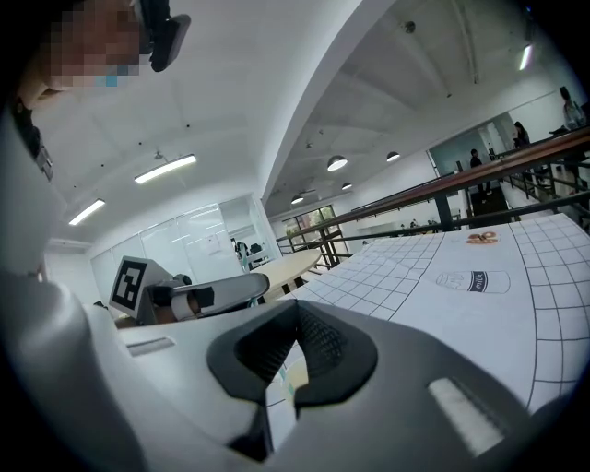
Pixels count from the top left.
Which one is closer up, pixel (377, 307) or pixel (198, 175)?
Pixel (377, 307), I think.
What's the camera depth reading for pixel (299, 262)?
Its depth is about 1.165 m.
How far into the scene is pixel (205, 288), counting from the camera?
Approximately 0.120 m.
